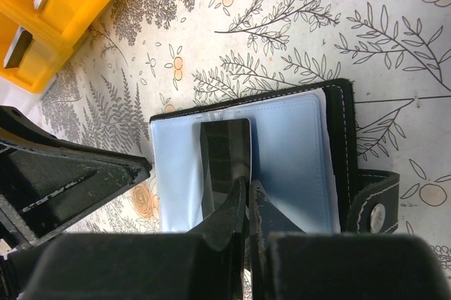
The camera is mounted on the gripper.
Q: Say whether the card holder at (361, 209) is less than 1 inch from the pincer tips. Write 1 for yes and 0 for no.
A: 0
